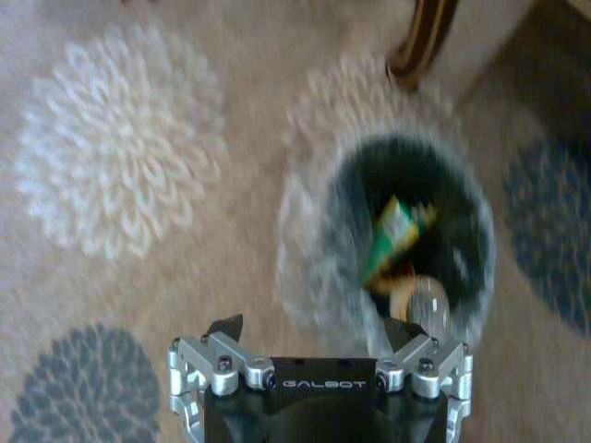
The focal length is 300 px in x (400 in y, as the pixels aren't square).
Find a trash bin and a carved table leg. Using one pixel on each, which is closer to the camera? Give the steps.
Trash bin: at (397, 244), depth ≈ 53.0 cm
Carved table leg: at (420, 41), depth ≈ 69.6 cm
Comparison: 53.0 < 69.6
Closer: trash bin
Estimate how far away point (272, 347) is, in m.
0.598
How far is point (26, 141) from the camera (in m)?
0.695
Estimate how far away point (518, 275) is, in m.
0.671
